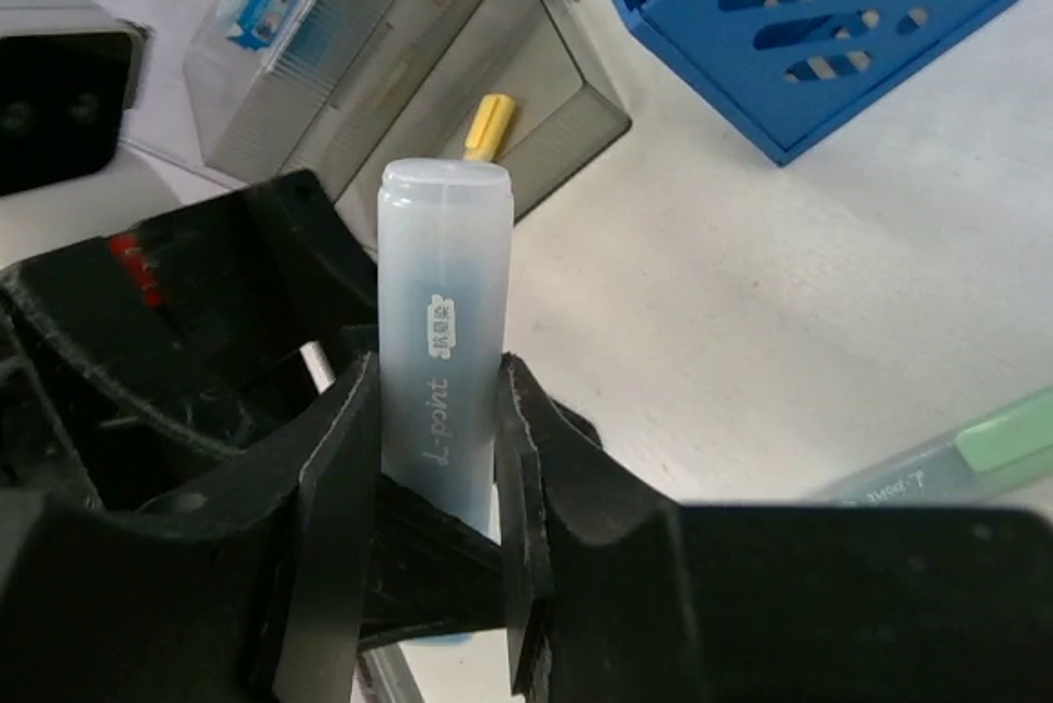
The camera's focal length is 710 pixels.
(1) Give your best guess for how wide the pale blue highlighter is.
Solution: 2.2 cm
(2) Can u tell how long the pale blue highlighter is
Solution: 6.4 cm
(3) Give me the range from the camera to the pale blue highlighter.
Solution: 12.3 cm
